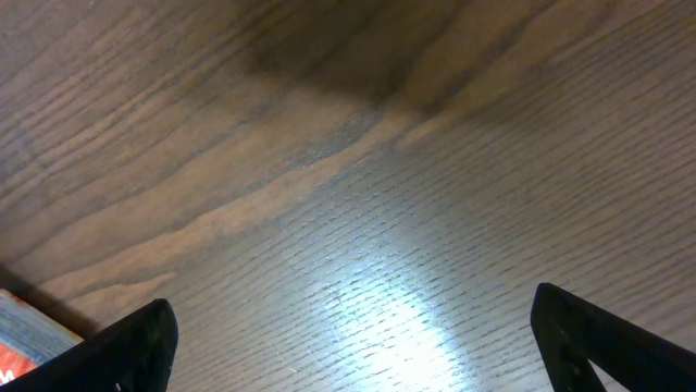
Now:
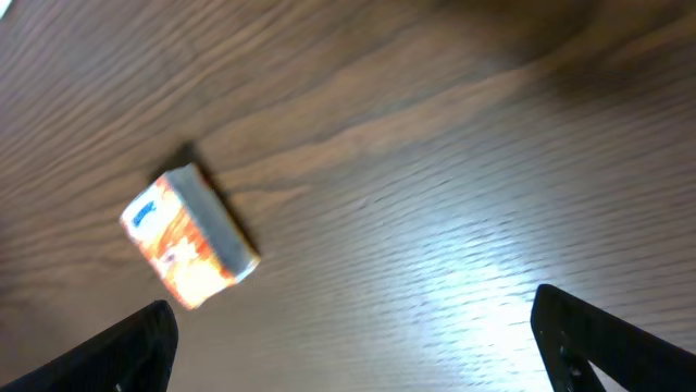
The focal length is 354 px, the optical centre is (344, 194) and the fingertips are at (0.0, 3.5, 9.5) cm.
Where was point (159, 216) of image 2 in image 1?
out of view
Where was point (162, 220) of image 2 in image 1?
out of view
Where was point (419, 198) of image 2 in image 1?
[277, 271]
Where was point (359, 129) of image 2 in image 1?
[213, 213]
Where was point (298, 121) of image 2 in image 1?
[153, 212]
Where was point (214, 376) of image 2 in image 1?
out of view
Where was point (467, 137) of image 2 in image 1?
[308, 212]
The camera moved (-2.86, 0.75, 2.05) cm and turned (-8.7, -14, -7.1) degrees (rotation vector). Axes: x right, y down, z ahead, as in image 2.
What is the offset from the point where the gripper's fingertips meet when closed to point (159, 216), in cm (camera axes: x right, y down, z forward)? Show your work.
Same point in image 1: out of view, so can't triangulate
Depth ≈ 19.7 cm
Right of the camera = (x - centre x) * depth / focal length = (159 - 344) * 19.7 / 354 = -10.3 cm
Down from the camera = (y - centre y) * depth / focal length = (216 - 194) * 19.7 / 354 = 1.2 cm
From the fingertips = (right, down, depth) - fingertips = (-10.3, 1.2, 19.7) - (0.0, 3.5, 9.5) = (-10.3, -2.3, 10.2) cm
Would closing now pinch that exact spot? no
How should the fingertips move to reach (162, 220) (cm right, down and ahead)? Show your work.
Same point in image 1: out of view, so can't triangulate
Depth ≈ 19.7 cm
Right of the camera = (x - centre x) * depth / focal length = (162 - 344) * 19.7 / 354 = -10.1 cm
Down from the camera = (y - centre y) * depth / focal length = (220 - 194) * 19.7 / 354 = 1.4 cm
From the fingertips = (right, down, depth) - fingertips = (-10.1, 1.4, 19.7) - (0.0, 3.5, 9.5) = (-10.1, -2.1, 10.2) cm
Would closing now pinch that exact spot? no
